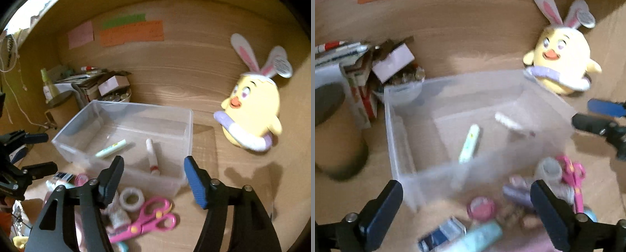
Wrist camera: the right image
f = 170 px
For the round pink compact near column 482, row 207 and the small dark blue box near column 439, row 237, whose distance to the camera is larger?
round pink compact

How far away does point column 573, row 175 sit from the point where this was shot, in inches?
8.7

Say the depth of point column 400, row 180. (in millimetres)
128

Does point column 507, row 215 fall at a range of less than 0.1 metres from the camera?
No.

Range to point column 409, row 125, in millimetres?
281

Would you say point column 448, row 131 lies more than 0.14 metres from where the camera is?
Yes.

